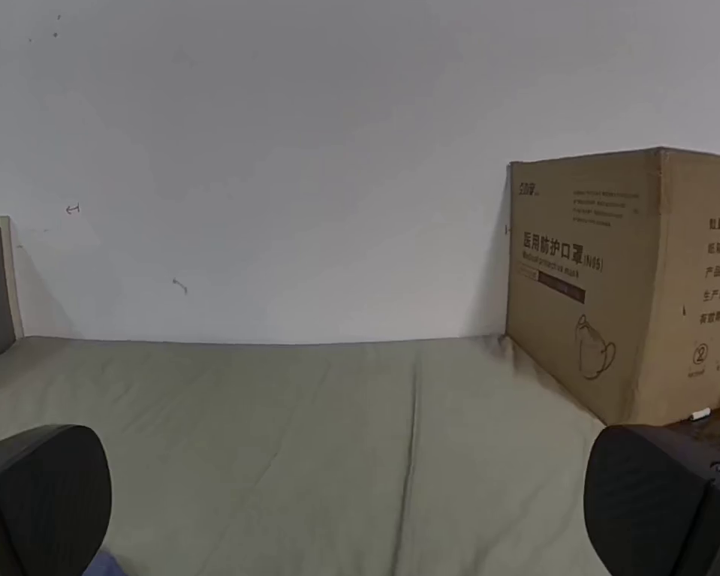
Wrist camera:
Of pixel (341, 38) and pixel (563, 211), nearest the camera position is pixel (563, 211).
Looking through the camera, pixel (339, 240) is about 114.1cm away.
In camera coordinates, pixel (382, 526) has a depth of 50.4cm.
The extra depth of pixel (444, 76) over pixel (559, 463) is 45.1cm.
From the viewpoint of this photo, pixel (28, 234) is 105.1cm away.
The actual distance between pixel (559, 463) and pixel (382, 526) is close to 30.3cm.
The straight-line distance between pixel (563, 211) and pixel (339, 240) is 57.7cm.
